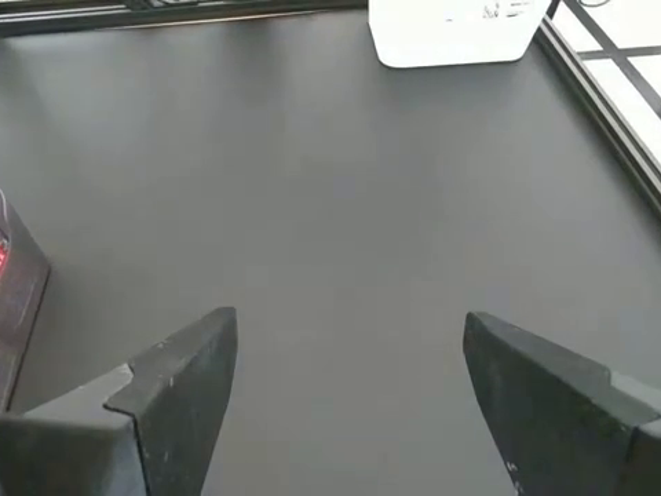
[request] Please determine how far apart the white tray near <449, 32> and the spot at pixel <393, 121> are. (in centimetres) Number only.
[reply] 13.4
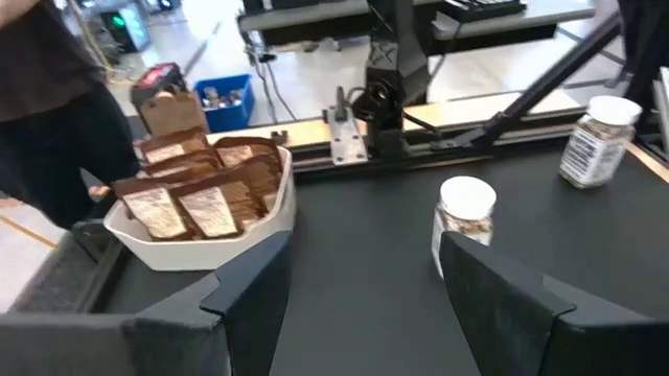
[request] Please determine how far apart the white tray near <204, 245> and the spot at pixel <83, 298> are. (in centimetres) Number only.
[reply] 15.1
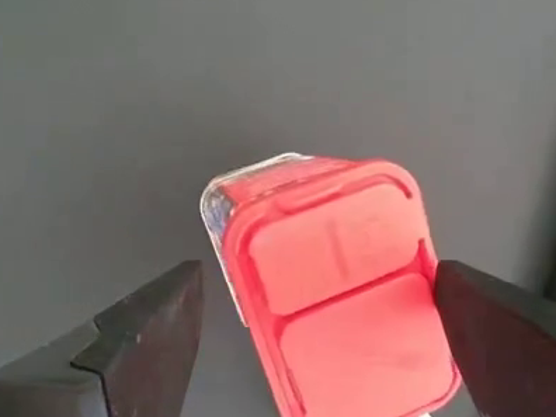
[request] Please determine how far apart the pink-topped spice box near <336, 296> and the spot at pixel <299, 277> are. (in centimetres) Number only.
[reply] 1.0
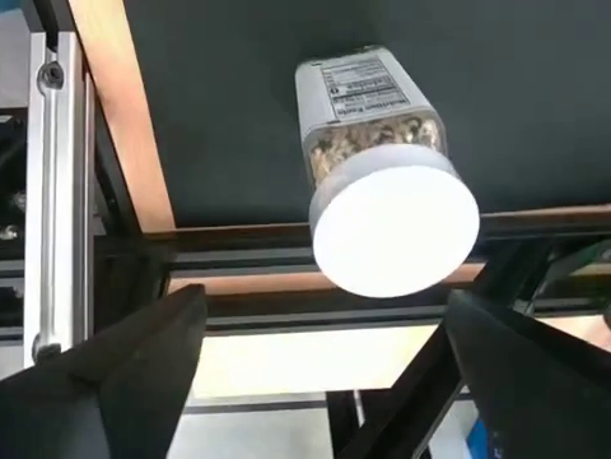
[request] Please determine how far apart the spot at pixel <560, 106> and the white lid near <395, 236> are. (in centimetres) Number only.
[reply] 14.6
